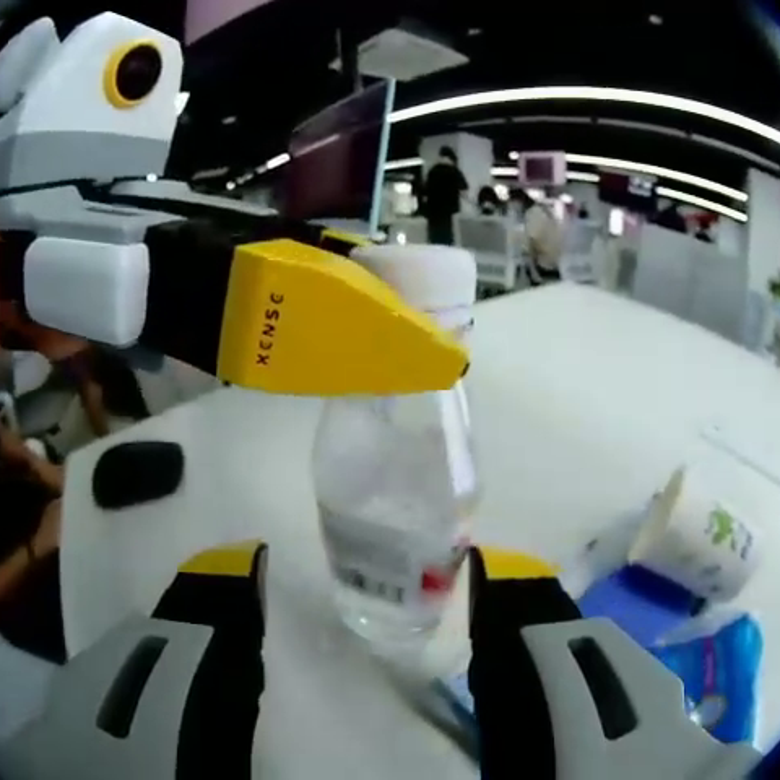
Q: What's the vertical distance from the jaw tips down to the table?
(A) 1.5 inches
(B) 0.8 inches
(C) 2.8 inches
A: C
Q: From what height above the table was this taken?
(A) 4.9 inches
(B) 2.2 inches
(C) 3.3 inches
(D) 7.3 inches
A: D
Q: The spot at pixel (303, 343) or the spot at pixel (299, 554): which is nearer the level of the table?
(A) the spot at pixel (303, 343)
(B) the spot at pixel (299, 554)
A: B
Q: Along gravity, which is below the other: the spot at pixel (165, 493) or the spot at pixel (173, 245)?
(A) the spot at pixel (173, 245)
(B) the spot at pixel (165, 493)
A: B
